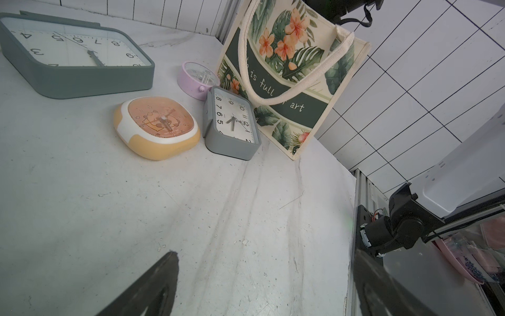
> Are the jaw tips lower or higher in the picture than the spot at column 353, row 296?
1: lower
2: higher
2
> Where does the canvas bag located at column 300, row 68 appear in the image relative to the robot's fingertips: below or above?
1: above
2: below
1
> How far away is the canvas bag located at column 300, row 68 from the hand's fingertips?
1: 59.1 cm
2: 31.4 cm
2
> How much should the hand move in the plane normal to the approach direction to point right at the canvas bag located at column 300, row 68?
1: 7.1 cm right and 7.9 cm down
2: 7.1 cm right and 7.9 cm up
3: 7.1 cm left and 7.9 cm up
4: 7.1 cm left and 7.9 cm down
2
